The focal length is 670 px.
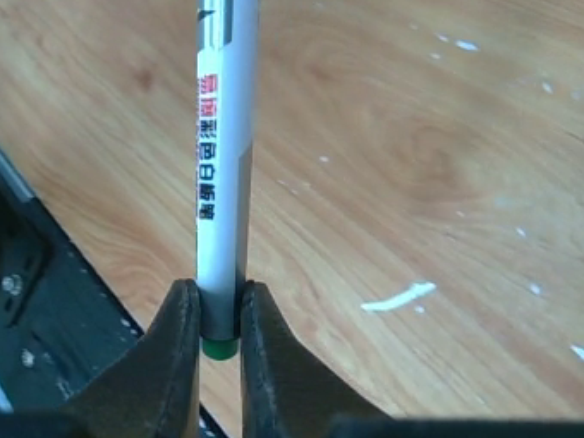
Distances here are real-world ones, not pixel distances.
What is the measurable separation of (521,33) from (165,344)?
213 mm

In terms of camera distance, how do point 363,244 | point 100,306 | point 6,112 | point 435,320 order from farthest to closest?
point 6,112
point 100,306
point 363,244
point 435,320

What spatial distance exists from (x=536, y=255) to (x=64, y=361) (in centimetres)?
28.9

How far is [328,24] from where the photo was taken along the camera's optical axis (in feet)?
1.043

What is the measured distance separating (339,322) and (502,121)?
0.108 meters

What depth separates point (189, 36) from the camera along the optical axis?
0.375 m

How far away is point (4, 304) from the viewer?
1.474 feet

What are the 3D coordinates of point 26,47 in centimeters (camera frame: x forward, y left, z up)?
(48.2, 19.9, 12.9)

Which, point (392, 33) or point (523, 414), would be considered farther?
point (392, 33)

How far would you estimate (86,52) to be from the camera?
435 mm

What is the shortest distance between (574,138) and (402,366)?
0.359ft

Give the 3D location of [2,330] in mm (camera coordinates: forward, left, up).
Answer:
(453, 203, -79)

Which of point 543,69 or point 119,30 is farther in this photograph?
point 119,30

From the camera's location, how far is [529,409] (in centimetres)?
24.8

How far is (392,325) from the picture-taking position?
0.283m

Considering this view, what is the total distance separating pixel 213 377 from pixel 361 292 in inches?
3.77

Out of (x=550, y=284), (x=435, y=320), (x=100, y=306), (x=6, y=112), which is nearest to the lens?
(x=550, y=284)

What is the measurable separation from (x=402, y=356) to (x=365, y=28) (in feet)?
0.477

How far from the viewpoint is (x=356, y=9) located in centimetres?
31.0

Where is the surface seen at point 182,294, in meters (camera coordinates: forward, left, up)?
(0.132, 0.022, -0.015)

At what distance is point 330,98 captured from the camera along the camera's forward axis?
313 mm

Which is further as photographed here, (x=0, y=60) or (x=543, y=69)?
(x=0, y=60)

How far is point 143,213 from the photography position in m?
0.383
